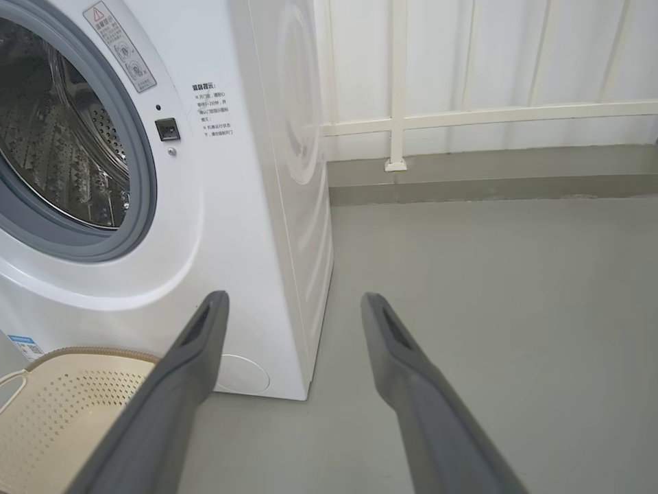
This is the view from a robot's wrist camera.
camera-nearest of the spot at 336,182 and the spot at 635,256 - The spot at 635,256.
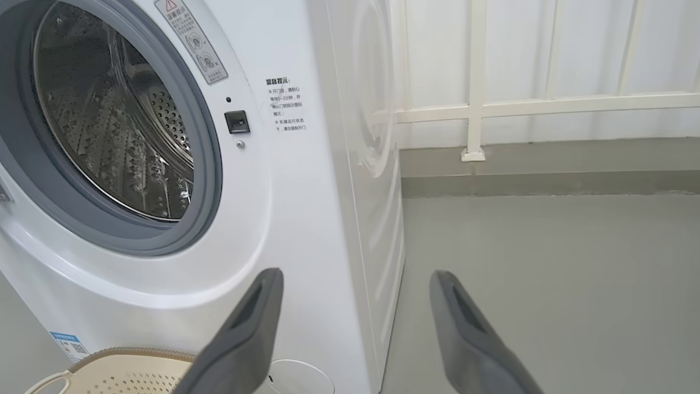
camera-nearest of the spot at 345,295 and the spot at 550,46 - The spot at 345,295.
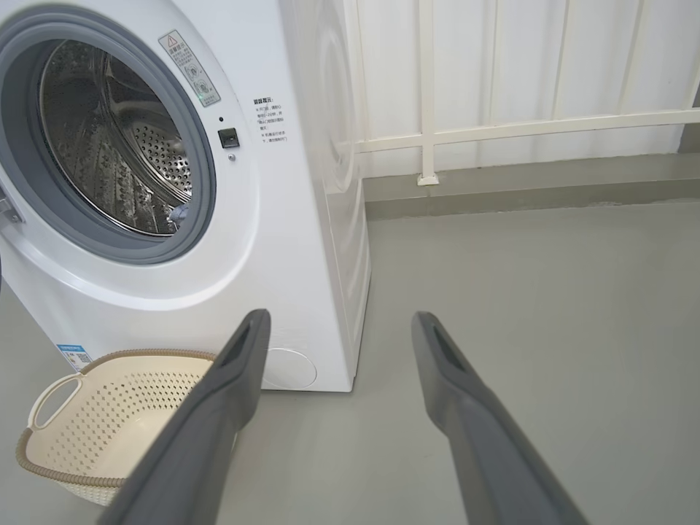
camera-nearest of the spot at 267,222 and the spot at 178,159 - The spot at 267,222.
